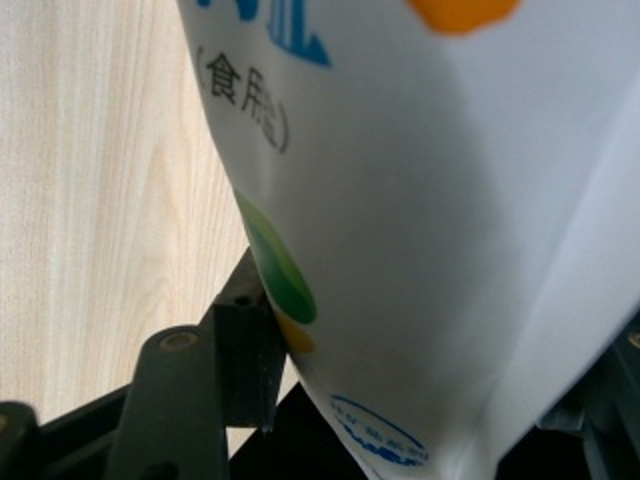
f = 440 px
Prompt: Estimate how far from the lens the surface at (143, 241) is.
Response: About 22.4 cm

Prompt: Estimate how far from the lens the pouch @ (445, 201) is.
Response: About 5.6 cm

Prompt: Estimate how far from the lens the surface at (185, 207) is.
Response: About 24.7 cm

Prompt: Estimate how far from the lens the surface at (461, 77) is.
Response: About 4.8 cm

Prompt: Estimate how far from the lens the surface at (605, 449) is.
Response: About 6.6 cm

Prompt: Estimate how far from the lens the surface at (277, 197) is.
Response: About 6.7 cm

